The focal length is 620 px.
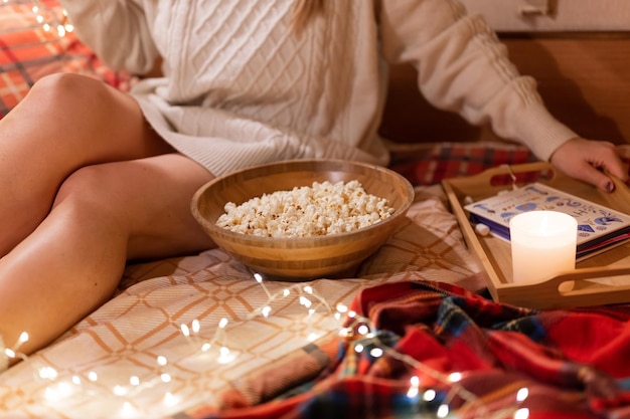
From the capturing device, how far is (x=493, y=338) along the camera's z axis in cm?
73

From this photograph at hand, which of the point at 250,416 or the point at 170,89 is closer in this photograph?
the point at 250,416

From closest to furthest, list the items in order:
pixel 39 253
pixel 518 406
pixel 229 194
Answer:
pixel 518 406 → pixel 39 253 → pixel 229 194

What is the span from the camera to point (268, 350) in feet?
2.57

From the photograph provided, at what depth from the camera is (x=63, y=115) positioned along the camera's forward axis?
3.24 feet

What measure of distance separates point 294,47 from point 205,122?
8.8 inches

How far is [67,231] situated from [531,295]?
2.13 feet

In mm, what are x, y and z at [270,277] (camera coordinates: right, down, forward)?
(-70, 107, 972)

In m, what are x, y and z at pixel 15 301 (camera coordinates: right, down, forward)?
(-0.38, 0.12, 0.79)

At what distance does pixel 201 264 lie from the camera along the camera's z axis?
1063mm

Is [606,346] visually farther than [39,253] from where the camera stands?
No

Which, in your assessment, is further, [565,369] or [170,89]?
[170,89]

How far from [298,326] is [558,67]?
88cm

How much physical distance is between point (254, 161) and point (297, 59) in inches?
8.3

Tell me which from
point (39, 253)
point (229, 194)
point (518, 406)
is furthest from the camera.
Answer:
point (229, 194)

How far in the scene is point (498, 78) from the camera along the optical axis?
3.82ft

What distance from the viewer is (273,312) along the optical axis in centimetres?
87

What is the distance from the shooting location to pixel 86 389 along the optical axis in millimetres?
745

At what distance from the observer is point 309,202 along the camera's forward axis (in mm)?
1008

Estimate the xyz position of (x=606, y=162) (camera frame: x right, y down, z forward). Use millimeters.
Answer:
(503, -82, 1071)

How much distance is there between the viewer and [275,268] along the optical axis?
0.92 metres

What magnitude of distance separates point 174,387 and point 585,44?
1.07 m

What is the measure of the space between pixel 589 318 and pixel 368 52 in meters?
0.65
